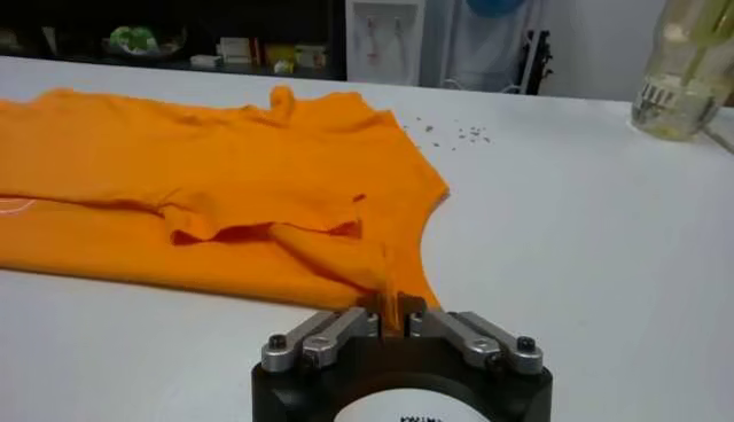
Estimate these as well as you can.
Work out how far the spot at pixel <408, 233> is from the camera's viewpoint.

about 29.3 cm

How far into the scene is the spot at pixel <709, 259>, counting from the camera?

about 28.0 cm

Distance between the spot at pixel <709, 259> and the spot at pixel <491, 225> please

about 16.0 cm

